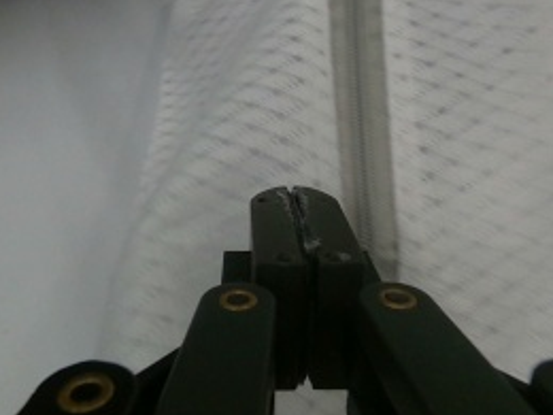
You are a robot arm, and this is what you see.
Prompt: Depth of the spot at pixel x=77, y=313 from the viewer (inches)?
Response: Roughly 6.1 inches.

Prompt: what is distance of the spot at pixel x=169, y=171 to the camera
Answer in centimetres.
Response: Roughly 16.0 centimetres.

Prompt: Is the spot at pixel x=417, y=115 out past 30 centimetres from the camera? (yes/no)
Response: No.

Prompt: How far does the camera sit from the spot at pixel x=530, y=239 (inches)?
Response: Roughly 5.2 inches.

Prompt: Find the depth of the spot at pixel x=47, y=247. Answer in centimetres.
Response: Roughly 16.8 centimetres.

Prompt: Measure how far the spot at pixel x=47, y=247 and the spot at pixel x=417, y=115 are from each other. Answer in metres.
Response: Roughly 0.136 metres.

